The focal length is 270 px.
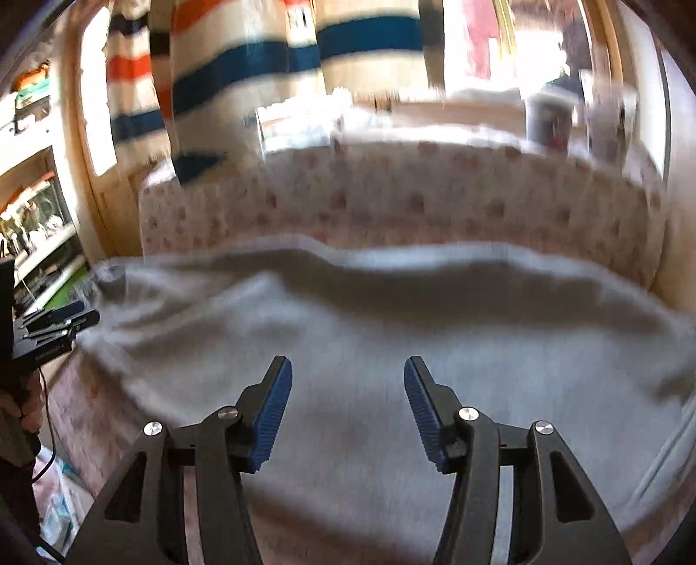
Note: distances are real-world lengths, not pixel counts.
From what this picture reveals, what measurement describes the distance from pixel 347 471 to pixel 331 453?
0.62 inches

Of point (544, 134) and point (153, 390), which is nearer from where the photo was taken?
point (153, 390)

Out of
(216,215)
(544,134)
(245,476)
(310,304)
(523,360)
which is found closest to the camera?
(245,476)

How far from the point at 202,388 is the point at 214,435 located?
14.4 centimetres

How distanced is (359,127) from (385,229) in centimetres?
18.6

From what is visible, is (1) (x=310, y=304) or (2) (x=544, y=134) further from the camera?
(2) (x=544, y=134)

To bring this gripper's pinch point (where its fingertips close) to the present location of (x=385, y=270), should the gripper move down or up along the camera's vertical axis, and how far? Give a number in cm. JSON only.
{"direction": "up", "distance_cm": 5.7}

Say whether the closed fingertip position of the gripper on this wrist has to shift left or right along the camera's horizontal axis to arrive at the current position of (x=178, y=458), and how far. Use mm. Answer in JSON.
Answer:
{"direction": "left", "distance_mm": 55}

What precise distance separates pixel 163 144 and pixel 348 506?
64.5 centimetres

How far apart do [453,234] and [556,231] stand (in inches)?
7.80

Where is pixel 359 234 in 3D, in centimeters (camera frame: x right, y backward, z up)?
(1.8, -40.0, 8.8)

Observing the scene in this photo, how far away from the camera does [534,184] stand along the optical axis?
31.2 centimetres

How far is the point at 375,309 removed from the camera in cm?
23.1

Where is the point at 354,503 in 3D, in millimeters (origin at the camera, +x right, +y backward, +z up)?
(4, -116, -119)

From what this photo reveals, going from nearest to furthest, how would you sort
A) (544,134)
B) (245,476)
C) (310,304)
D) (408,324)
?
(245,476) → (408,324) → (310,304) → (544,134)

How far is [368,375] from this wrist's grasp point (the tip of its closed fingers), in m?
0.061

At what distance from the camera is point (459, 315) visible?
20.7 cm

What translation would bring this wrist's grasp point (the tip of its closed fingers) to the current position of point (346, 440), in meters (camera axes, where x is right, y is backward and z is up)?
(-0.002, -0.019, -0.056)

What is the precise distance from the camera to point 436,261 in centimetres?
23.8

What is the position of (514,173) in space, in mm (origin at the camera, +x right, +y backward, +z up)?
(249, -313, 178)

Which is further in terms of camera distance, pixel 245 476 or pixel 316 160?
pixel 316 160

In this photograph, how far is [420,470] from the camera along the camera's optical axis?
0.413 ft

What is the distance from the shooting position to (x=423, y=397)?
8.6cm

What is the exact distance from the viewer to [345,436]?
0.150m

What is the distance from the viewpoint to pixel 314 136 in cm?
39.7

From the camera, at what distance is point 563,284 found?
0.174m

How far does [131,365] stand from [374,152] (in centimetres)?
40.8
